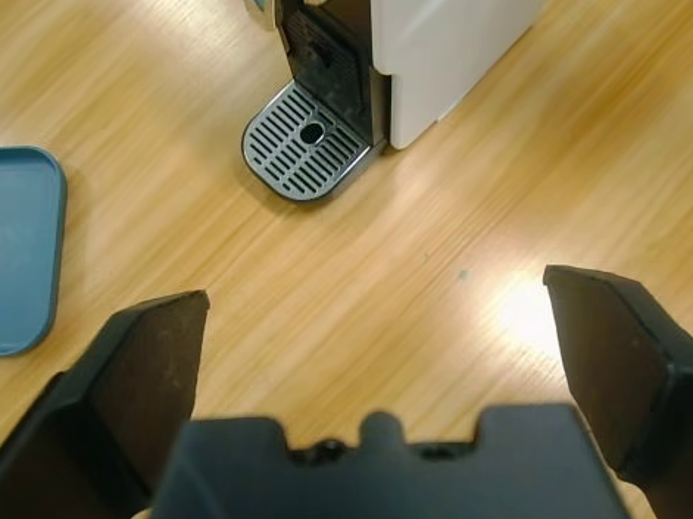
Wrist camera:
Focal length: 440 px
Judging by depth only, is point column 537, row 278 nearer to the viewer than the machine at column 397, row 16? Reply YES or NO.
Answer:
NO
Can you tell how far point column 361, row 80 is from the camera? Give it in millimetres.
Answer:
Point column 361, row 80 sits about 285 mm away.
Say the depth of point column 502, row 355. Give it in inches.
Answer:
Point column 502, row 355 sits about 12.6 in away.
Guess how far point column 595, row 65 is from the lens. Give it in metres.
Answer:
Depth: 0.379 m.
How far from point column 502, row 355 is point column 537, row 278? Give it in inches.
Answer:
2.6 in
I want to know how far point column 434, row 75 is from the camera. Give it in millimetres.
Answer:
Maybe 312 mm.
